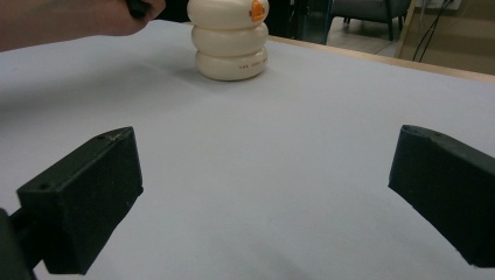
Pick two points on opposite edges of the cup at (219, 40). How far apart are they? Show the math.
Actual size ≈ 9.5 cm
Endpoints: (192, 40), (265, 40)
Size in pixels = 265 - 192 = 73 px
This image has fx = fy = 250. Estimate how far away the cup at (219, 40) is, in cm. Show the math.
Depth = focal length · actual size / size in pixels = 250 · 9.5 / 73 = 32.5 cm
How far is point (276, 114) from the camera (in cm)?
26.8
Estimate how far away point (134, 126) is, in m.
0.259
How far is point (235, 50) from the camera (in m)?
0.314
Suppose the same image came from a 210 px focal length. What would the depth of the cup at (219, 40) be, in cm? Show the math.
Depth = focal length · actual size / size in pixels = 210 · 9.5 / 73 = 27.3 cm
